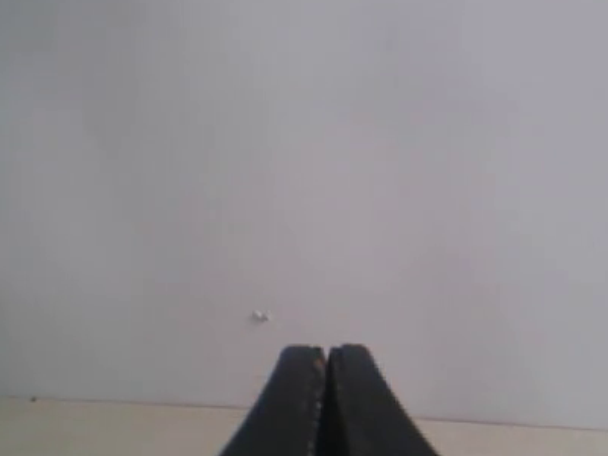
Checking the point at (540, 163) against the point at (105, 310), the farther from the camera turns out to be the point at (105, 310).
Relative to the camera, the point at (303, 181) sits at a depth of 65.4cm.
The camera sees the point at (405, 298) at a depth of 68.5cm.
In camera coordinates, the point at (107, 81) has a depth of 66.1cm.
The point at (169, 47) is at a depth of 62.7cm.
The picture puts the point at (604, 306) at a depth of 62.8cm.
